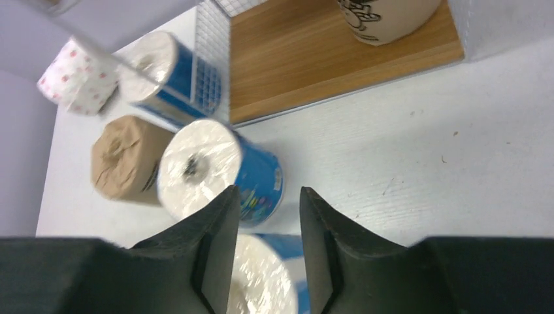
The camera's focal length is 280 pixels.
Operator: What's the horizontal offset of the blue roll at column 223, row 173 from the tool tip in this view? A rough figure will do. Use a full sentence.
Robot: The side offset from the fingertips to the blue roll at column 223, row 173 works out to 0.05 m to the left.
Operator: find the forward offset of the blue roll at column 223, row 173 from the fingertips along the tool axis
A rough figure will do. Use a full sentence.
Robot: Along the gripper's pointing direction, the blue roll at column 223, row 173 lies ahead of the fingertips by 0.08 m.
